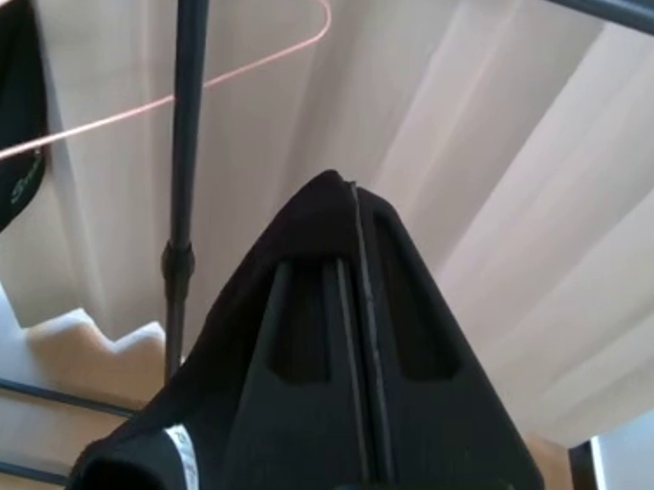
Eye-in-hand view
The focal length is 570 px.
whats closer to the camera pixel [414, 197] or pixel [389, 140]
pixel [389, 140]
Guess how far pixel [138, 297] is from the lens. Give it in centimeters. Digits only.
124.6
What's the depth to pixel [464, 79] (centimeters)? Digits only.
64.9
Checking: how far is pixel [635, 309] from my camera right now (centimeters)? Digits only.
96.1
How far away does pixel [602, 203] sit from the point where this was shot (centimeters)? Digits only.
76.4
